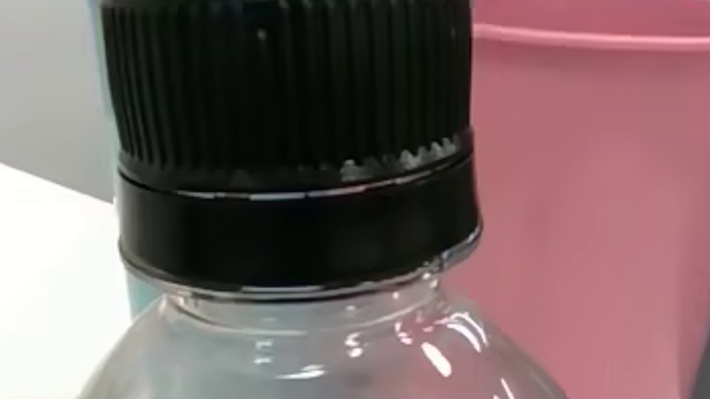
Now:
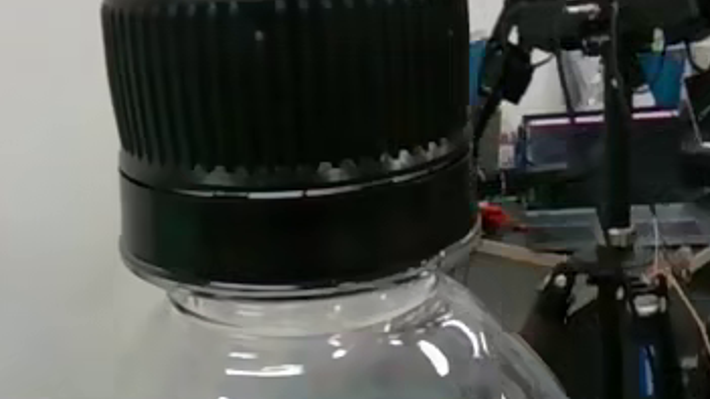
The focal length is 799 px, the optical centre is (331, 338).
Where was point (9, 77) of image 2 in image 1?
out of view
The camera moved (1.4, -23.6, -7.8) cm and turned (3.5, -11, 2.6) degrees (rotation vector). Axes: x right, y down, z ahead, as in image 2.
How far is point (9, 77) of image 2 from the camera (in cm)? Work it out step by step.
In image 1: out of view, so can't triangulate
Estimated depth ~ 137.0 cm
